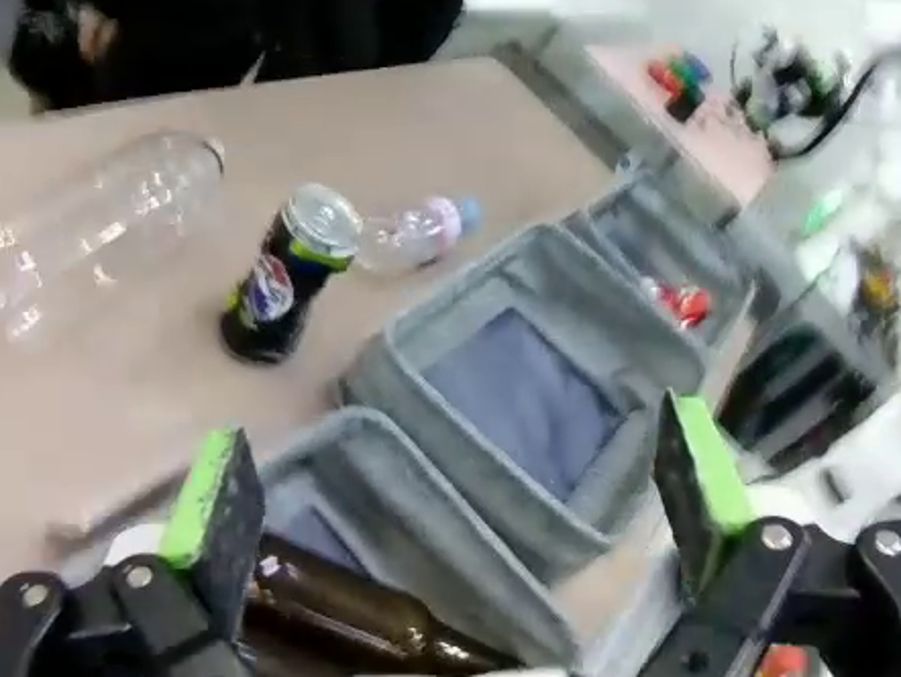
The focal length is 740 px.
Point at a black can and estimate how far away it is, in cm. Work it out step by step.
Pixel: (312, 237)
Opposite edges: (259, 257), (317, 294)
Span in the image = √((317 − 259)² + (294 − 257)²) = 69 px
True span ≈ 4.6 cm
Depth = focal length × true span ÷ span in the image = 740 × 4.6 ÷ 69 = 49.3 cm
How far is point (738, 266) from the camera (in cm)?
93.8
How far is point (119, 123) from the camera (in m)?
0.604
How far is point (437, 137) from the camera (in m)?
0.889
